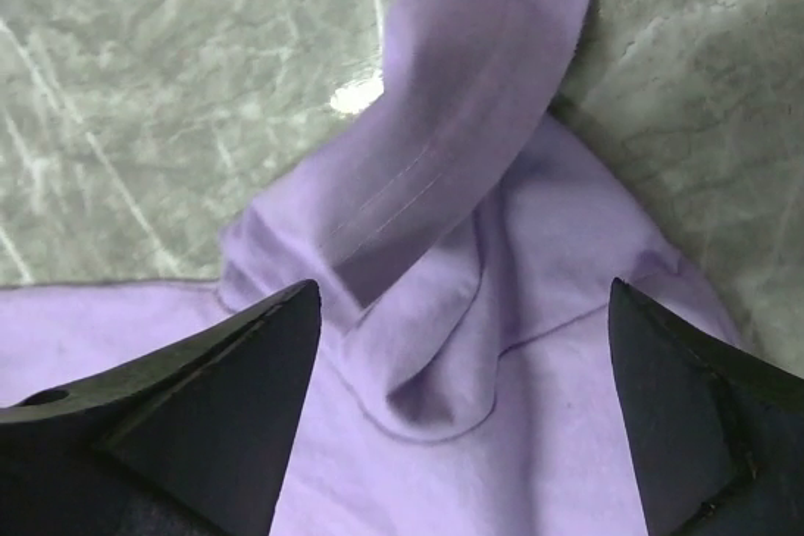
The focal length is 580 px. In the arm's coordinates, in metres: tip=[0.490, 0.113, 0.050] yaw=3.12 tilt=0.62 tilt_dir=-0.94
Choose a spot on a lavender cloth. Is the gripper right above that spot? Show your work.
Lavender cloth: at (462, 234)
Going straight down, the gripper lands at: (500, 255)
Gap right in the image ≈ -0.009 m
Gap up in the image ≈ 0.008 m
Image right, in the arm's axes = (cos(yaw), sin(yaw)) = (cos(3.12), sin(3.12)) = (-1.000, 0.022)
Image up, in the arm's axes = (-sin(yaw), cos(yaw)) = (-0.022, -1.000)
Move = gap right * image right + gap up * image up = -0.009 * (-1.000, 0.022) + 0.008 * (-0.022, -1.000) = (0.009, -0.008) m
Target = tip + move = (0.490, 0.113) + (0.009, -0.008) = (0.499, 0.105) m
Length of the move = sqrt(0.009^2 + (-0.008)^2) = 0.012 m
Lined up (within 0.02 m)? 0.012 < 0.02, so yes
